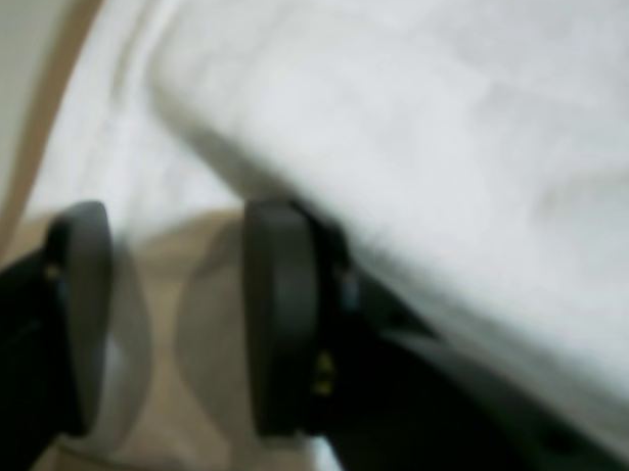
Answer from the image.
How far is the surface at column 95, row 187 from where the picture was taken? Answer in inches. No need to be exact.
5 in

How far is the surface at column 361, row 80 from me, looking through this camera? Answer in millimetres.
127 mm

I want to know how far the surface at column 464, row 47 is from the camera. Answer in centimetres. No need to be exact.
15 cm

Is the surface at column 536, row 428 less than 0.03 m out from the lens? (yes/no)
no

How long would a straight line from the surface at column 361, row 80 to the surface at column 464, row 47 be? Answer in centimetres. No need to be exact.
4 cm

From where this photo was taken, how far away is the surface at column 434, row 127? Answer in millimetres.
130 mm

